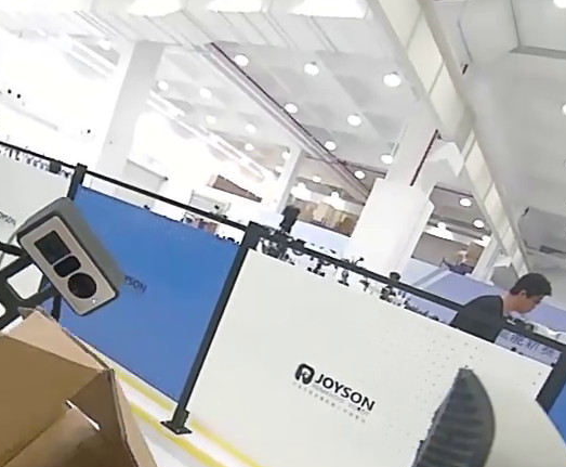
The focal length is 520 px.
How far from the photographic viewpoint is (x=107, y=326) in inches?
109.77

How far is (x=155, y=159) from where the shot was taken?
281.94 inches

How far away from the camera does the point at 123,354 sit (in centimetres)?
269.0

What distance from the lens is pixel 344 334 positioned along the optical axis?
2.141m

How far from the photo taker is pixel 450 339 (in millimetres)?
1980

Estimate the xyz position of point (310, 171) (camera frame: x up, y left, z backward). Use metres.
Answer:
(0.792, -0.333, -7.799)

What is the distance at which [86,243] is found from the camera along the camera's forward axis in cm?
31.4

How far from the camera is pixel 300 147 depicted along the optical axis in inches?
302.33

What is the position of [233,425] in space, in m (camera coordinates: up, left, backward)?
(-0.893, 0.230, -2.309)

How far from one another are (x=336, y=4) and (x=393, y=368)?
4.496m

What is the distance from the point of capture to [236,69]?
7176 mm

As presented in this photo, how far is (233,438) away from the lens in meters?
2.297

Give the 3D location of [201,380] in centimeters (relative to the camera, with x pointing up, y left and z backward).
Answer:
(-71.8, 39.4, -242.9)
